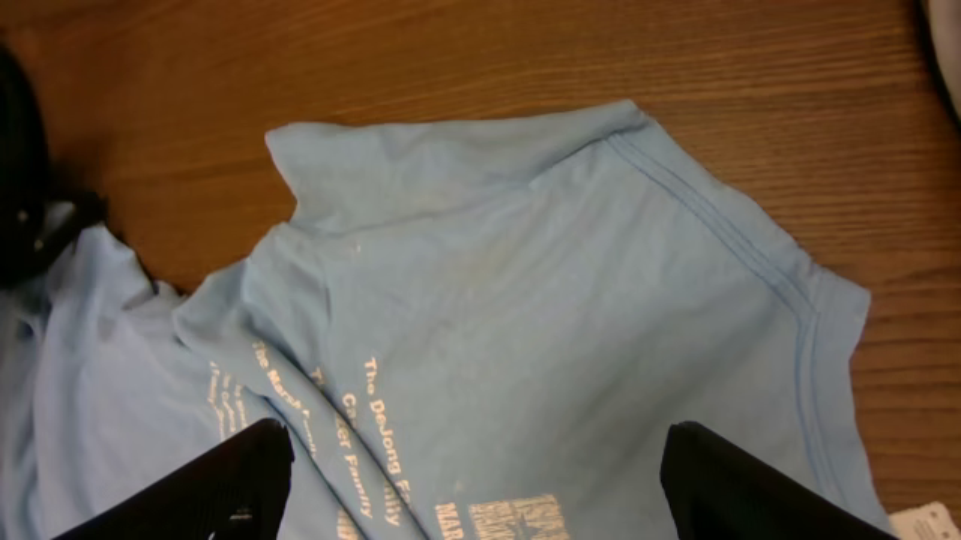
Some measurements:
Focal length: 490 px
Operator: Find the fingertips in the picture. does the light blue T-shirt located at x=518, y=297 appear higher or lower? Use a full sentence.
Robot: In the picture, the light blue T-shirt located at x=518, y=297 appears higher than the fingertips.
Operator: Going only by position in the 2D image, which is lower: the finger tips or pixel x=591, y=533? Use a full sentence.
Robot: Pixel x=591, y=533 is lower in the 2D image.
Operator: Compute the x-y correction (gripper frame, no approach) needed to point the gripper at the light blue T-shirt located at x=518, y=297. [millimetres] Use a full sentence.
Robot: The in-plane displacement from the gripper axis to the light blue T-shirt located at x=518, y=297 amounts to 23 mm right and 60 mm down.
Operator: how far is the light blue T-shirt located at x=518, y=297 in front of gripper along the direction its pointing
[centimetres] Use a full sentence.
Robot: Projected onto the approach axis, the distance from the fingertips to the light blue T-shirt located at x=518, y=297 comes to 17.4 cm.
